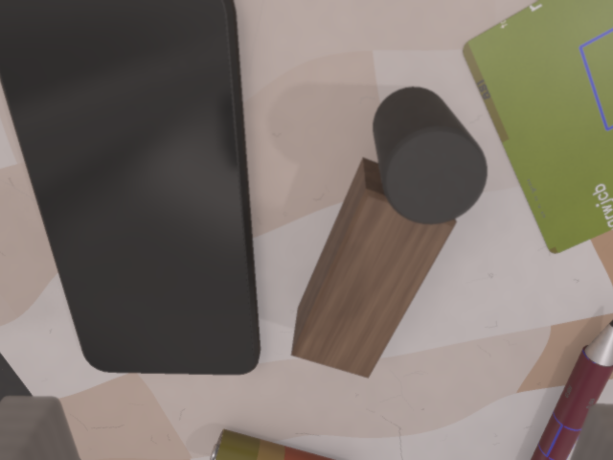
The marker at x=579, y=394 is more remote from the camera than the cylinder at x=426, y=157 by 79 millimetres.
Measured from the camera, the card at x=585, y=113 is 148 millimetres away.
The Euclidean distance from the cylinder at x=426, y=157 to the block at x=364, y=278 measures 51 millimetres.
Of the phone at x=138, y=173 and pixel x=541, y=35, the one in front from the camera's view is pixel x=541, y=35.
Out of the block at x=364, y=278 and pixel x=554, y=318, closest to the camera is the block at x=364, y=278.
